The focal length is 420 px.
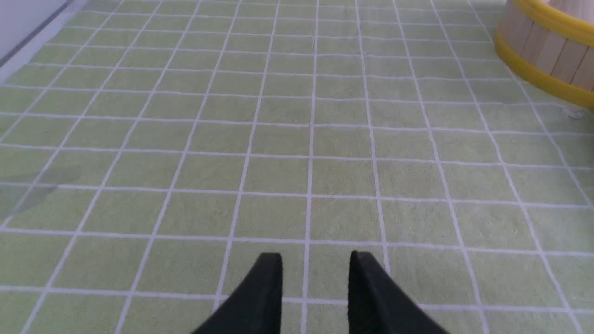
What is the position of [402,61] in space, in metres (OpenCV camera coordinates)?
(0.104, -0.112, 0.426)

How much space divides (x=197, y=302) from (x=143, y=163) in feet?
0.413

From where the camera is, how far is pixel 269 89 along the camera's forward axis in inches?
15.19

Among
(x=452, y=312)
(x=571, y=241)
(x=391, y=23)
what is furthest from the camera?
(x=391, y=23)

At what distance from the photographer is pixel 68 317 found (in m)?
0.226

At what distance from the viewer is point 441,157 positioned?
0.322 meters

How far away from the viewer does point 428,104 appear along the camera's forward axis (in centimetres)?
37.1

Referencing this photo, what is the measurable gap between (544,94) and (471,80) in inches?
2.52

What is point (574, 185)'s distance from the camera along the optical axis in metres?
0.301

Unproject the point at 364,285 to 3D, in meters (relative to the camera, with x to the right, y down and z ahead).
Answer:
(0.015, 0.026, 0.095)

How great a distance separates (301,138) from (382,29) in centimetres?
21.5

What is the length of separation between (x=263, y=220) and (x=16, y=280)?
0.146 m

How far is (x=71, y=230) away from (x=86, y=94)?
0.518ft

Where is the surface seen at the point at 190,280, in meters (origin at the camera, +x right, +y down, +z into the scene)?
(-0.063, 0.063, 0.243)

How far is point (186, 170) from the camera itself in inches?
12.16

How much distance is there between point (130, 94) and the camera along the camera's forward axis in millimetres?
377

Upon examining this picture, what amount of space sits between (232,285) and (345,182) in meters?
0.110

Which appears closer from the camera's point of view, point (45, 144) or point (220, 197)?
point (220, 197)

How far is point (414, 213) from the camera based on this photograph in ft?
0.924

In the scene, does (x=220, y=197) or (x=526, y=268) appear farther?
(x=220, y=197)

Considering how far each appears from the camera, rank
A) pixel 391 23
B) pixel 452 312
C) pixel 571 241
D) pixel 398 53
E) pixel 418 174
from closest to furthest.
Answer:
1. pixel 452 312
2. pixel 571 241
3. pixel 418 174
4. pixel 398 53
5. pixel 391 23

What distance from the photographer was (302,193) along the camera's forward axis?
29.3cm

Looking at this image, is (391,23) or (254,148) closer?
(254,148)
